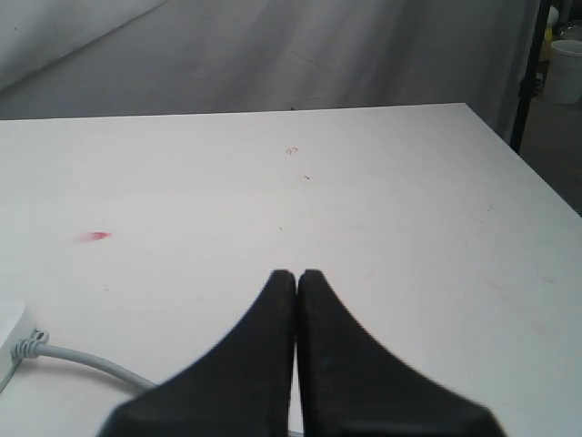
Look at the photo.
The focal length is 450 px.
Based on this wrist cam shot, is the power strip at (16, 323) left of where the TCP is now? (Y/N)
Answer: Y
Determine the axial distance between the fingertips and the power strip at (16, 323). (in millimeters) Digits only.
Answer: 154
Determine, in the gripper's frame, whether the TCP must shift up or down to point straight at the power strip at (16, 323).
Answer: down
